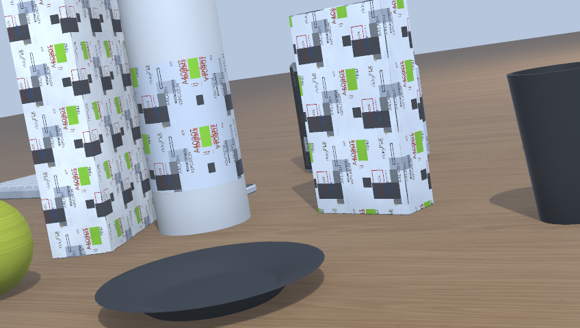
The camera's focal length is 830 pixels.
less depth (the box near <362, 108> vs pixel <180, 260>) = Pixel <180, 260>.
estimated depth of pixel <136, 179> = 800 millimeters.
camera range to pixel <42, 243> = 812 millimeters.
